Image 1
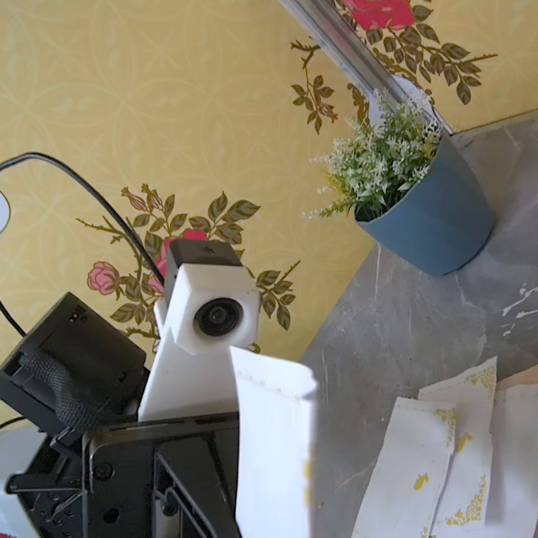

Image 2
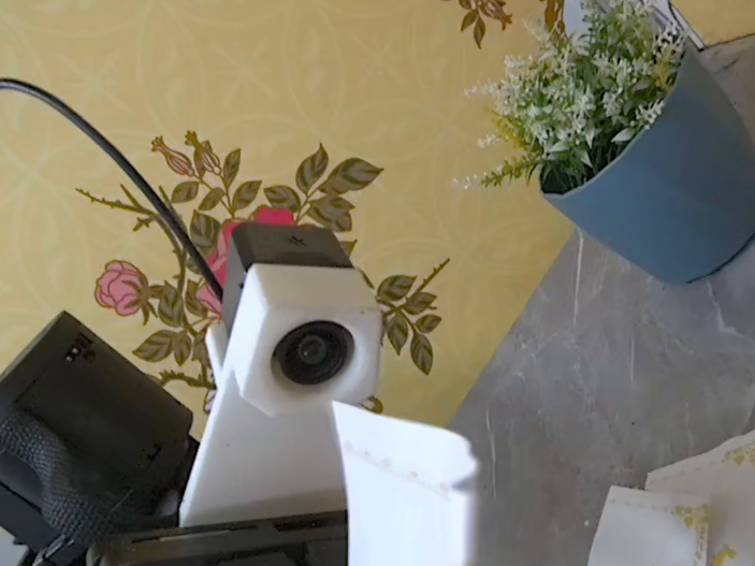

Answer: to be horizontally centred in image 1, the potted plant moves left.
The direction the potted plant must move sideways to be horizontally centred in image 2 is left.
